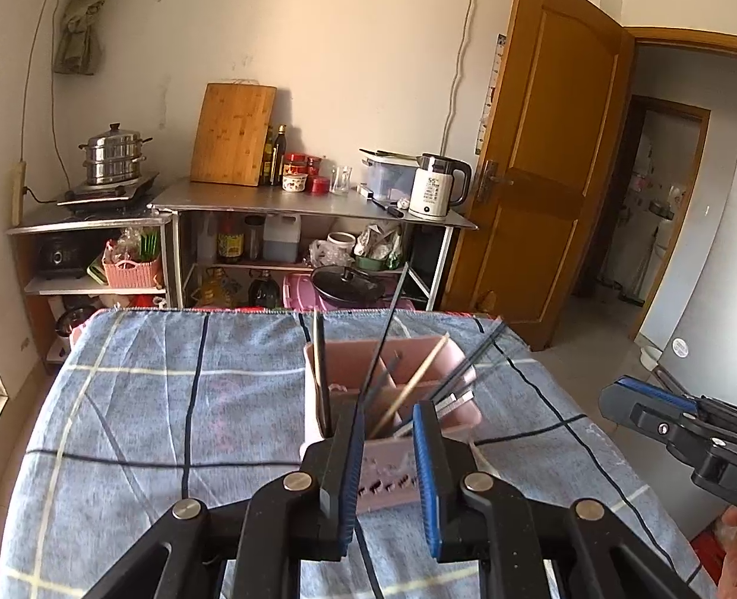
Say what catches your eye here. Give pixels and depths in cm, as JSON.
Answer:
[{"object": "wooden door", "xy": [551, 151], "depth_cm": 140.0}, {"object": "pink utensil holder", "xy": [391, 475], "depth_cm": 30.3}, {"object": "steamer pot", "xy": [113, 154], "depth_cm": 101.3}, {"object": "blue checked tablecloth", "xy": [159, 406], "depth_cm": 37.9}, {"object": "cutting board", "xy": [233, 133], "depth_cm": 134.9}, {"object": "kettle", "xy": [435, 186], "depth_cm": 127.3}]

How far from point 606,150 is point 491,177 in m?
0.743

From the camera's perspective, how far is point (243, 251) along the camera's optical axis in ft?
5.060

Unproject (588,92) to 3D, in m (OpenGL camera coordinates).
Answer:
(1.005, 0.994, -1.282)

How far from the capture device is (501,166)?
4.568 ft

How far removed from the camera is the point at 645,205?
2855mm

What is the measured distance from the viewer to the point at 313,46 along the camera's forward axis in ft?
4.269

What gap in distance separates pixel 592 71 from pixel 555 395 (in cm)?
161.6

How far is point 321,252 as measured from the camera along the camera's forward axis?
1.605 meters

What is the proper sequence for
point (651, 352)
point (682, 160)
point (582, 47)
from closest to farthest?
point (582, 47) < point (651, 352) < point (682, 160)

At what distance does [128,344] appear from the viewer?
46.3cm

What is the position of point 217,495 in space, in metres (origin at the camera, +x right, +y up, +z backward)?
(-0.151, -0.188, -0.296)

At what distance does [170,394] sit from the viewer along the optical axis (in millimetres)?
402

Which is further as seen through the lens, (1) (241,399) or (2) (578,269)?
(2) (578,269)

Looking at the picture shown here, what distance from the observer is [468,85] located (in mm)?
1527

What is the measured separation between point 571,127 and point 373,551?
175.6cm

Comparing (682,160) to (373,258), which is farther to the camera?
(682,160)

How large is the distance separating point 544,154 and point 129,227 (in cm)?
167.1
